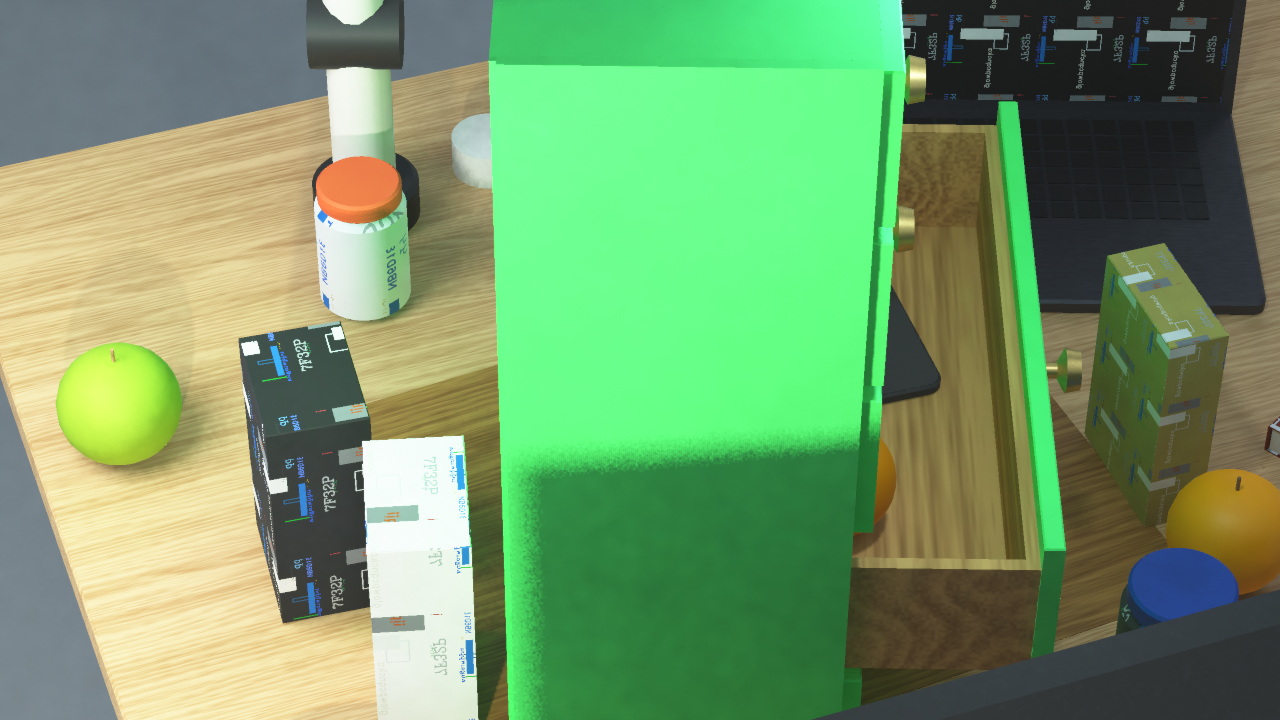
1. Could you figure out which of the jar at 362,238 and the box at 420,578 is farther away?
The jar.
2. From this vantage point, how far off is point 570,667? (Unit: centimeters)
194cm.
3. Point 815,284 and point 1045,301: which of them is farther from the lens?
Point 1045,301.
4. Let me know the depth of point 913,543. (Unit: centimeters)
203cm.
